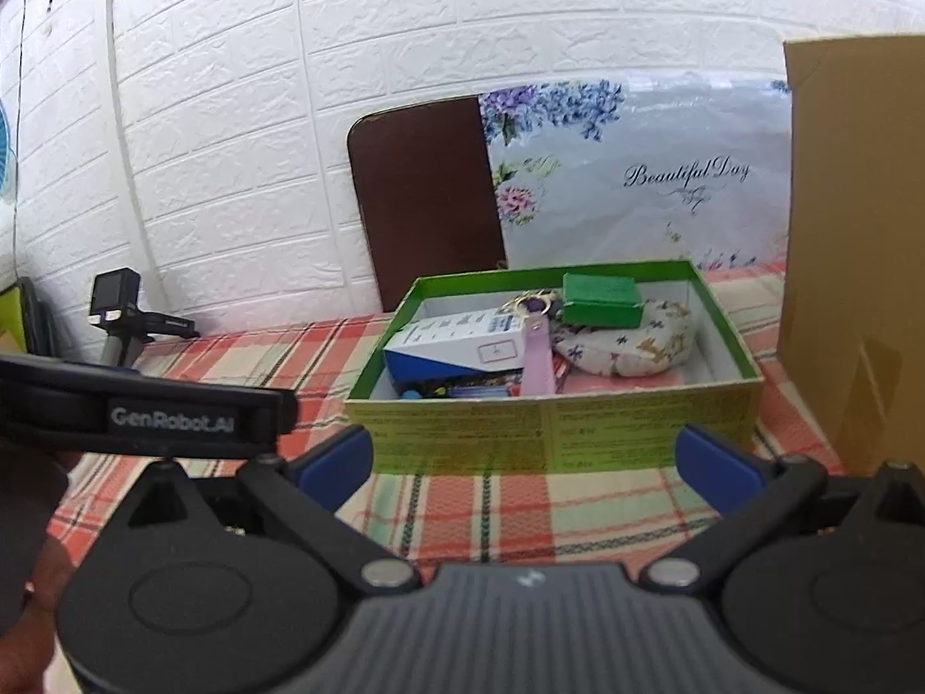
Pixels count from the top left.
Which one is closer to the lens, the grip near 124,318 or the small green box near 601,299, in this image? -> the small green box
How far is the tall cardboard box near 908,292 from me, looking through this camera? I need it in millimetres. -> roughly 193 millimetres
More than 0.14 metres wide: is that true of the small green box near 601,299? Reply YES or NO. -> NO
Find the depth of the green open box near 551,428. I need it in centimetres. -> roughly 30 centimetres
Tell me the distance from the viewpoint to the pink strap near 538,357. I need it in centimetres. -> roughly 35 centimetres
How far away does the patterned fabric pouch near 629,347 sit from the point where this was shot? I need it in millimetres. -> roughly 337 millimetres
